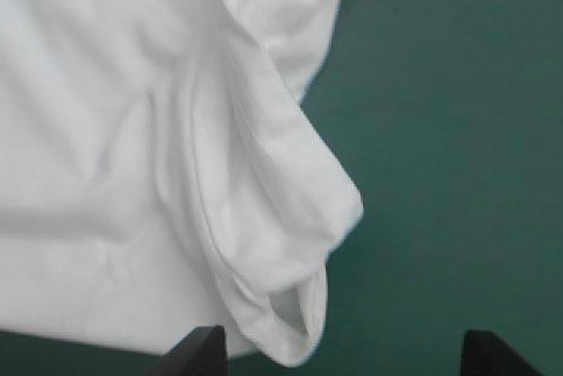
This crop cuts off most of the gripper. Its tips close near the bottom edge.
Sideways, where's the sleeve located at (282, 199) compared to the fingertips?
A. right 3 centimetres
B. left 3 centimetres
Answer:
B
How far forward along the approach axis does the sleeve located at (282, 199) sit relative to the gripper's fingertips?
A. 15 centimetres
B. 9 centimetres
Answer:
A
